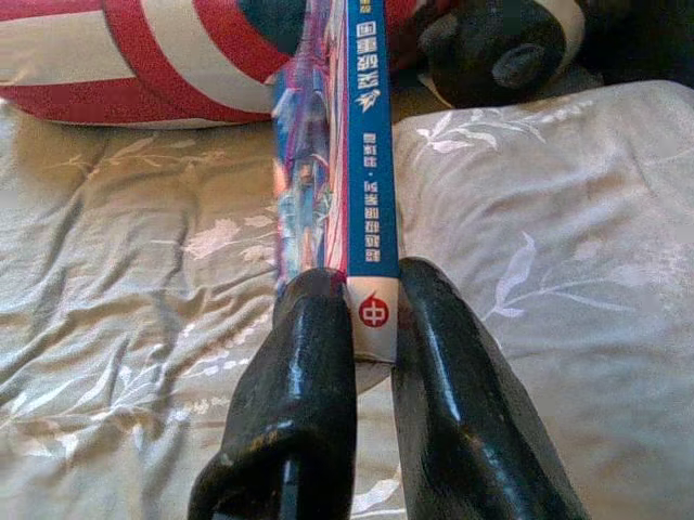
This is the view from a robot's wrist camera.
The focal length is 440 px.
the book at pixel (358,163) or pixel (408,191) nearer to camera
The book at pixel (358,163).

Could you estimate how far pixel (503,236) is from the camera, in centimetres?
About 37.8cm.

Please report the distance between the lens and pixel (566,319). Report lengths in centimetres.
About 31.9cm.

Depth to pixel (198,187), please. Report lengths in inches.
About 22.5in.

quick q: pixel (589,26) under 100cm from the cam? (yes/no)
Yes.

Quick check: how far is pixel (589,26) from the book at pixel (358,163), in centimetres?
About 63.8cm.

